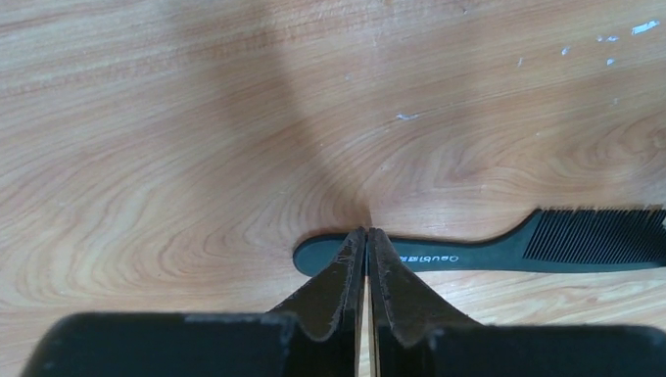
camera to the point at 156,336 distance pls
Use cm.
Roughly 3.5 centimetres
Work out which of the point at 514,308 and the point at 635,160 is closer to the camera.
The point at 635,160
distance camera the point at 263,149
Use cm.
Roughly 13.0 centimetres
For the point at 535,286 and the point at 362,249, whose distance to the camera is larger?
The point at 535,286
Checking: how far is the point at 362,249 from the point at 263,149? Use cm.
Roughly 4.2 centimetres
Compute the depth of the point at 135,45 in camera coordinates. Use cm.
Roughly 10.9 centimetres
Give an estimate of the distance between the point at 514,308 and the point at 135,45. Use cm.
Roughly 18.6 centimetres
